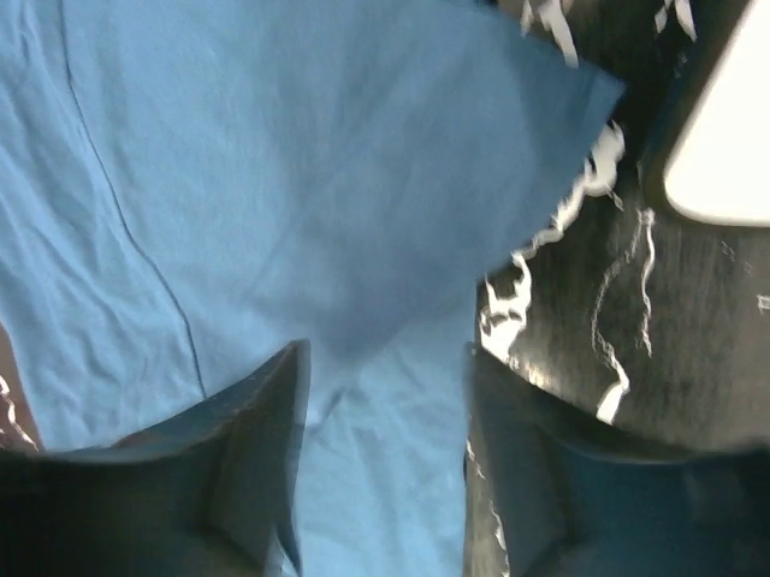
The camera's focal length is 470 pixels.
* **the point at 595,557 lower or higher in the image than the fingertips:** lower
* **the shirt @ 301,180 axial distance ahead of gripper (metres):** 0.07
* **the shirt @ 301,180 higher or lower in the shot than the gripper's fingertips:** higher
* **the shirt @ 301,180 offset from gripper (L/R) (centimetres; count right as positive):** -3
